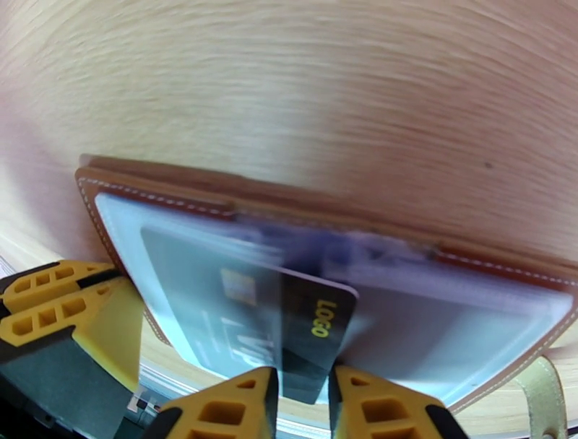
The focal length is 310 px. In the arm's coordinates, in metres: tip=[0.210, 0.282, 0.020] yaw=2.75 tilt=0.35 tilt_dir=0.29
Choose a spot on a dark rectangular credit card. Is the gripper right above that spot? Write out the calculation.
Dark rectangular credit card: pixel (318, 318)
Where the gripper would land: (307, 371)
Offset right in the image ≈ 0.002 m
Offset up in the image ≈ 0.030 m
Image right, in the arm's axes = (cos(yaw), sin(yaw)) = (cos(2.75), sin(2.75)) = (-0.924, 0.382)
Image up, in the arm's axes = (-sin(yaw), cos(yaw)) = (-0.382, -0.924)
Move = offset right · image right + offset up · image up = 0.002 · (-0.924, 0.382) + 0.030 · (-0.382, -0.924) = (-0.013, -0.027) m
Target = tip + move = (0.210, 0.282) + (-0.013, -0.027) = (0.197, 0.255) m
Distance to move = √((-0.013)² + (-0.027)²) = 0.030 m
Lined up (within 0.02 m)? 0.030 ≥ 0.02, so no
